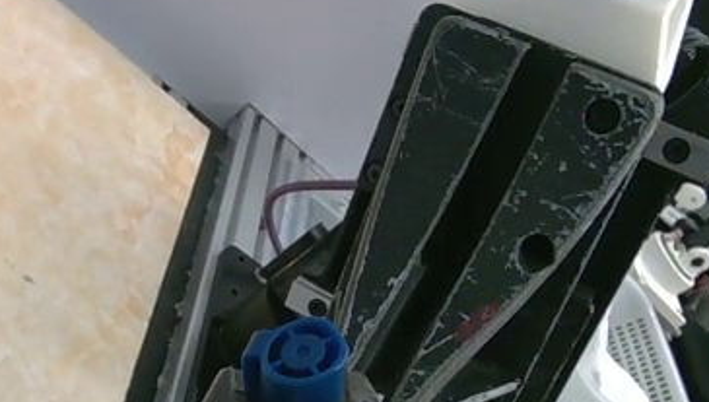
### So how far away from us is the point at (552, 399) in this picture?
A) 8.7in
B) 5.0in
A)

### Is the point at (270, 158) further back in the scene than the point at (704, 319)?
A) No
B) Yes
A)

### Please tell me the depth of the point at (605, 169) as seen from the camera.
A) 13.9in
B) 3.8in
C) 7.3in
D) 2.0in
C)

### What's the depth of the point at (272, 338) in this frame?
A) 6.6in
B) 4.6in
B)

### Which object has the greater depth, the point at (529, 67) or the point at (185, 350)?
A) the point at (185, 350)
B) the point at (529, 67)
A)

